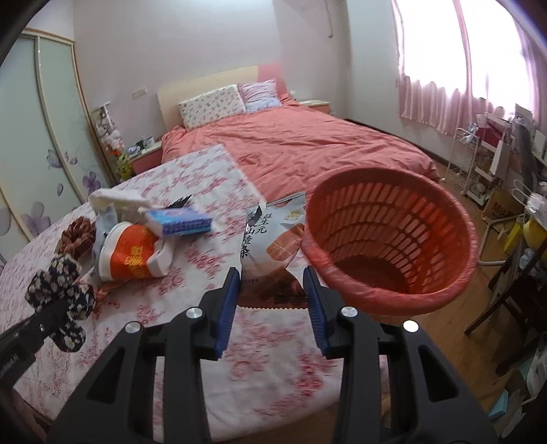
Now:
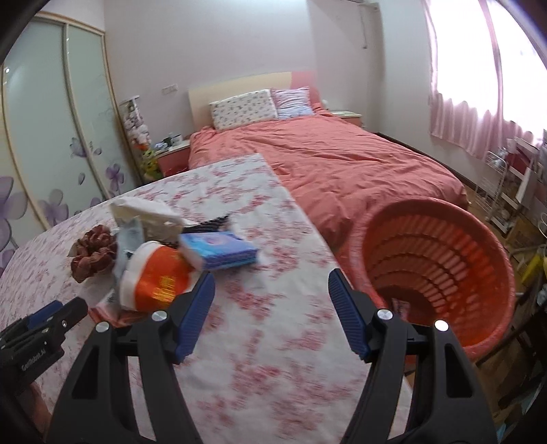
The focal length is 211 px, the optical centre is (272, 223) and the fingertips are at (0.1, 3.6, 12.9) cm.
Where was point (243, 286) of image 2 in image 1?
[199, 250]
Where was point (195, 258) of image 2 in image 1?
[157, 227]
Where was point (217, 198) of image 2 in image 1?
[182, 185]
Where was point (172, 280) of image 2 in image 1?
[140, 248]
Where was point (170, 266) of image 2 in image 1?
[139, 238]
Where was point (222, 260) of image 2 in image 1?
[178, 227]
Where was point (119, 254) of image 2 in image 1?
[97, 236]
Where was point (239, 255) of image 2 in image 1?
[194, 223]
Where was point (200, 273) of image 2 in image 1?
[162, 240]
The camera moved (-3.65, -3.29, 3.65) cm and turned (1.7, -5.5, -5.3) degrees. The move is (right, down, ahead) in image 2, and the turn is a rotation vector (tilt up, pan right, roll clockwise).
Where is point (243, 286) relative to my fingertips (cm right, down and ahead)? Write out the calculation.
Match in image 1: (199, 250)
Lens distortion: small
With the camera's turn undone = (199, 250) rotated by (-1.7, 5.5, 5.3) degrees = (218, 250)
Shift in y = 250 - 286 = -36 px
Pixels from centre = 250 - 223 = 27 px
Depth = (focal length · move down - pixels from centre · move ahead) / shift = (211 · (-3.29) - 27 · 3.65) / (-36) = (-694.19 - 98.55) / (-36) = -792.74 / (-36) = 22.0 cm
Right of the camera ≈ -3.1 cm
Down from the camera ≈ 6.9 cm
Offset = (right, down, depth) - fingertips = (-3.1, 6.9, 22.0) - (0.1, 3.6, 12.9) = (-3.2, 3.3, 9.1) cm
Would closing now pinch that exact spot? no
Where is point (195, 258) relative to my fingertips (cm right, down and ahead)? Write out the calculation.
Match in image 1: (157, 227)
Lens distortion: too large to triangulate
Depth by eye ≈ 18.5 cm
Right of the camera ≈ -7.1 cm
Down from the camera ≈ 3.3 cm
Offset = (right, down, depth) - fingertips = (-7.1, 3.3, 18.5) - (0.1, 3.6, 12.9) = (-7.2, -0.3, 5.6) cm
Would closing now pinch that exact spot? no
